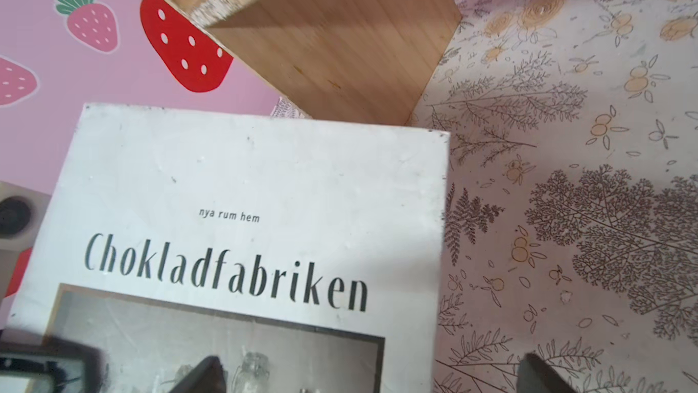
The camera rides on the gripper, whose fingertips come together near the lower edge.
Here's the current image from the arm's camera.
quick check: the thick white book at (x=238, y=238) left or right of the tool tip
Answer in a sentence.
The thick white book at (x=238, y=238) is positioned to the gripper's left.
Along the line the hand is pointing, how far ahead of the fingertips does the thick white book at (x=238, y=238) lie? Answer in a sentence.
Only counting the approach direction, the thick white book at (x=238, y=238) is forward of the fingertip plane by 2.4 inches.
